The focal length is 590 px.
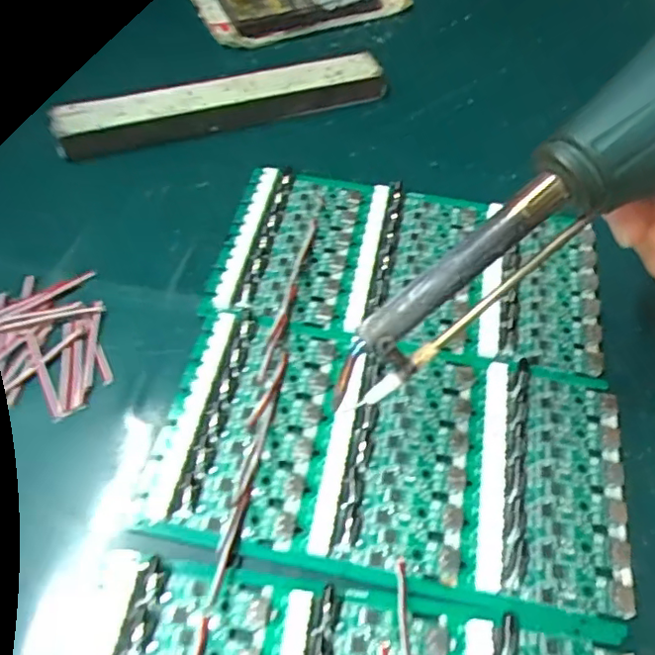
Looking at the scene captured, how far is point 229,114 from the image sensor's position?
35.7 cm

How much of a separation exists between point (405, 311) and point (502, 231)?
41 millimetres

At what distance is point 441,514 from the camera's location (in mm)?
234

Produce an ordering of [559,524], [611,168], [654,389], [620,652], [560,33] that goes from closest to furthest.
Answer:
[611,168]
[620,652]
[559,524]
[654,389]
[560,33]

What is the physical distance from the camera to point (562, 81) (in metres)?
0.599

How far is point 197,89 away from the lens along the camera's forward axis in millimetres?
356

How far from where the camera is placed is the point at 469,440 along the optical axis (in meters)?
0.253

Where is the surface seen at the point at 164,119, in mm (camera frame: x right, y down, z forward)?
(-95, -121, 344)

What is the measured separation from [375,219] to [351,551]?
17.1 cm

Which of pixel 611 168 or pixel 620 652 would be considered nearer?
pixel 611 168

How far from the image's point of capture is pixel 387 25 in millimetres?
435

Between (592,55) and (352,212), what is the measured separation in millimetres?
439

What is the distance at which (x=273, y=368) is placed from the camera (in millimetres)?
269

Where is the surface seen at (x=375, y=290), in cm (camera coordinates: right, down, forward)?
(2.4, -1.8, 29.0)

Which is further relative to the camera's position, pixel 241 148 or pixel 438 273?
pixel 241 148

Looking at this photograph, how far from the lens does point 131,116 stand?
0.340 meters

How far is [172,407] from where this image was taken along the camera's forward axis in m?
0.257

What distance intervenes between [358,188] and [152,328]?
0.457 feet

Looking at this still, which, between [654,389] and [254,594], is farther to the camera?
[654,389]

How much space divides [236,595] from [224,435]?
0.063 m

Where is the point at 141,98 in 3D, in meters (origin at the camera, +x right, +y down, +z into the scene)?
(-0.110, -0.135, 0.349)

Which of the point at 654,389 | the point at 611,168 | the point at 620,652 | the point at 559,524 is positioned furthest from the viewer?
the point at 654,389

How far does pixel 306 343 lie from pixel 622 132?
155mm
